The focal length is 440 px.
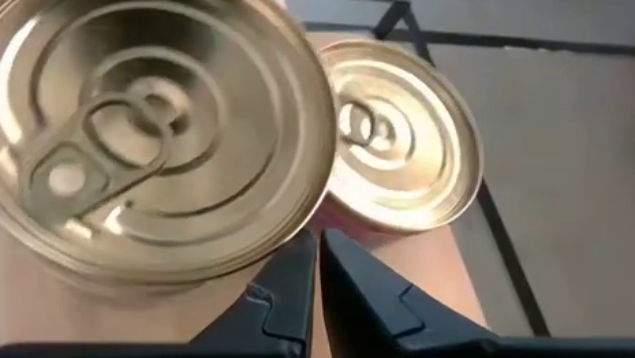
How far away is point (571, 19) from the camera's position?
2.421 metres

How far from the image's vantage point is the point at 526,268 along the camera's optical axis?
5.205 feet

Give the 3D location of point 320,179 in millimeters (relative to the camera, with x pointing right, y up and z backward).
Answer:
(0, 0, -111)

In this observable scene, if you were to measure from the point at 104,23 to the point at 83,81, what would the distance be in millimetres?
16

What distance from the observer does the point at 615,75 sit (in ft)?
7.704

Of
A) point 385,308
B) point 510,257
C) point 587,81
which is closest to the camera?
point 385,308

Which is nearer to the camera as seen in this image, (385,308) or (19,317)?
(385,308)

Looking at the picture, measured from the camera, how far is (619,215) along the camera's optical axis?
6.217ft

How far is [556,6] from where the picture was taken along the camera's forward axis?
2.431 metres

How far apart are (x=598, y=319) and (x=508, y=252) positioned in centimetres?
40.5

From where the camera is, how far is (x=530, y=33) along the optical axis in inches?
87.51

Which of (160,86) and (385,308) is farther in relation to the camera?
(160,86)

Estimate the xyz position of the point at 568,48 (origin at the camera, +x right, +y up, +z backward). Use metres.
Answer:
(1.259, 0.656, -2.302)

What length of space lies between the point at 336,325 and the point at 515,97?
2.095 meters

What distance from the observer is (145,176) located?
0.100 metres

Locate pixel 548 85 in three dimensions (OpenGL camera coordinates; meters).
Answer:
(1.054, 0.429, -2.095)

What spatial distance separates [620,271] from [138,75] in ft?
6.810

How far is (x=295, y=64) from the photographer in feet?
0.386

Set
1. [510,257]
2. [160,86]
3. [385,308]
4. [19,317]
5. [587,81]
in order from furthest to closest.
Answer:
1. [587,81]
2. [510,257]
3. [19,317]
4. [160,86]
5. [385,308]

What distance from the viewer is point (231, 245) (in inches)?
4.03

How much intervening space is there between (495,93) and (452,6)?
1.572 feet

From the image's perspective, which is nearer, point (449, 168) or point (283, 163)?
point (283, 163)
